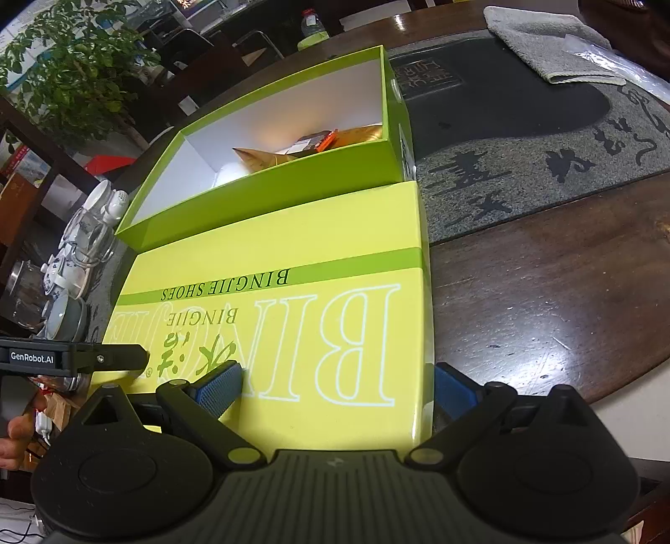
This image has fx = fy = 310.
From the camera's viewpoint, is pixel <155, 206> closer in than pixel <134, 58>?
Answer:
Yep
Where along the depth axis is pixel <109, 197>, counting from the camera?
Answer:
Looks like 467 millimetres.
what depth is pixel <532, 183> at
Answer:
About 210 millimetres.
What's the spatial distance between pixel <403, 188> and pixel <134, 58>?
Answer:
It comes to 1639 millimetres.
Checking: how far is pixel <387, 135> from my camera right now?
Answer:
Roughly 160 millimetres.
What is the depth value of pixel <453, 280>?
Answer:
The camera is 207 millimetres from pixel <453, 280>.
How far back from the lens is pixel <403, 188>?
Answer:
Roughly 164 millimetres from the viewpoint.
